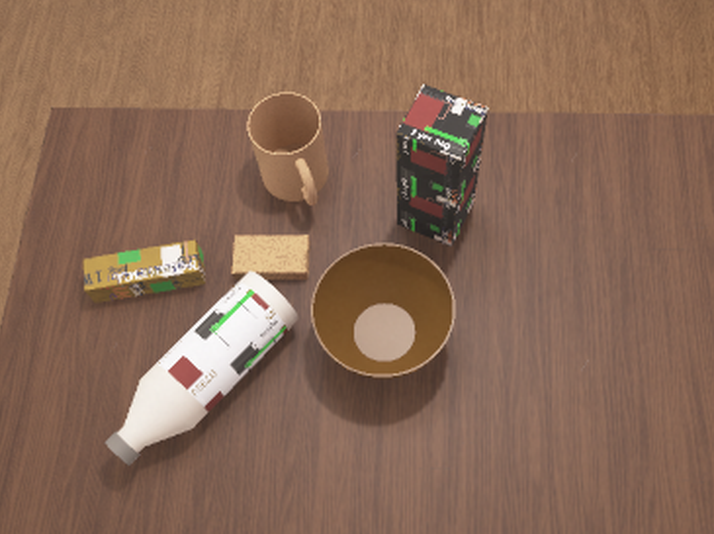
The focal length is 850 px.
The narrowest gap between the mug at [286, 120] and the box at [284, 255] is 29 mm.
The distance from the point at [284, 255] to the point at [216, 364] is 141 mm.
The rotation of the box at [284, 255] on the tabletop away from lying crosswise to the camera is 1 degree.
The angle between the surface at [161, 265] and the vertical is 89 degrees.
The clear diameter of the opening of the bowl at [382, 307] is 124 mm.
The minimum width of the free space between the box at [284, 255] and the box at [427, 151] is 90 mm.
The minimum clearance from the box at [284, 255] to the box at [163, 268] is 29 mm.
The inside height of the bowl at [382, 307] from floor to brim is 61 mm.
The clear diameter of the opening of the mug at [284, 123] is 67 mm.
